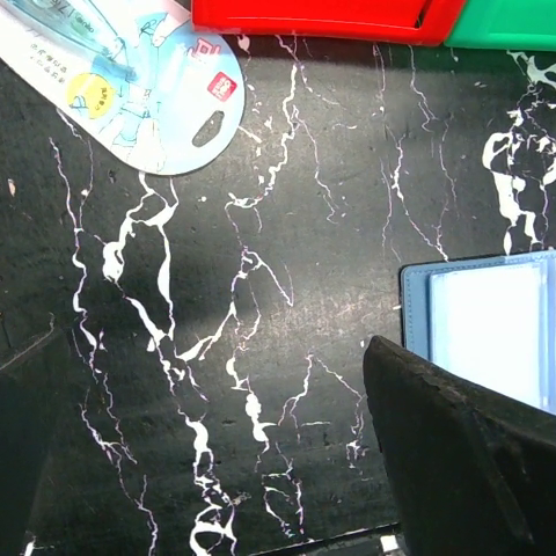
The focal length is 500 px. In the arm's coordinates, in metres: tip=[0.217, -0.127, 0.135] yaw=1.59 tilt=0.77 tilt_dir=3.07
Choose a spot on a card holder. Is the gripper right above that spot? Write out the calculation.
Card holder: pixel (548, 323)
Going straight down, the gripper lands at: (196, 291)
Offset right in the picture: about 0.200 m
Offset up in the picture: about -0.019 m
Picture right, in the arm's axes = (cos(yaw), sin(yaw)) = (cos(1.59), sin(1.59)) = (-0.019, 1.000)
Picture up, in the arm's axes = (-sin(yaw), cos(yaw)) = (-1.000, -0.019)
Move = offset right * picture right + offset up * picture up = 0.200 * (-0.019, 1.000) + (-0.019) * (-1.000, -0.019) = (0.015, 0.200) m
New position = tip + move = (0.217, -0.127) + (0.015, 0.200) = (0.232, 0.073) m
Distance to move = sqrt(0.015^2 + 0.200^2) = 0.201 m
Lined up (within 0.02 m)? 0.201 >= 0.02, so no
